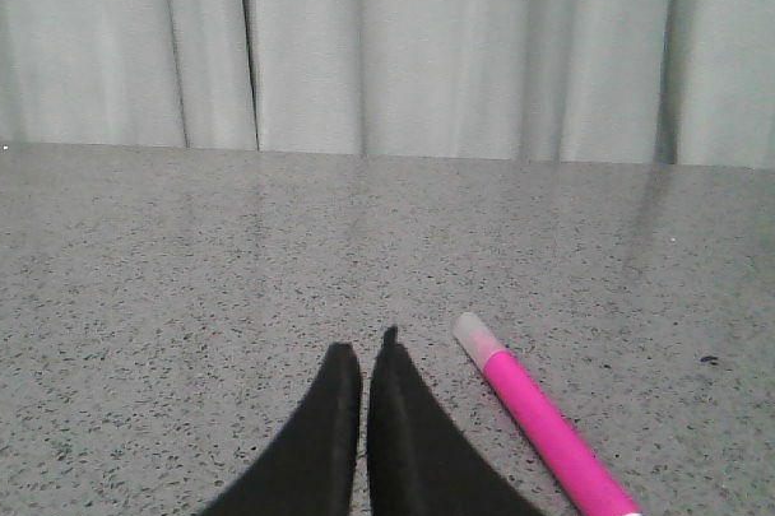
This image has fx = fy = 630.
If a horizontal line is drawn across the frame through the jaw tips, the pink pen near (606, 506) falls below it.
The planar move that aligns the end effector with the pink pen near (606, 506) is 0.078 meters to the right and 0.090 meters down.
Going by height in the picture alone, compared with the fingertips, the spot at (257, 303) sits higher.
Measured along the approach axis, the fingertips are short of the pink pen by 0.060 meters.
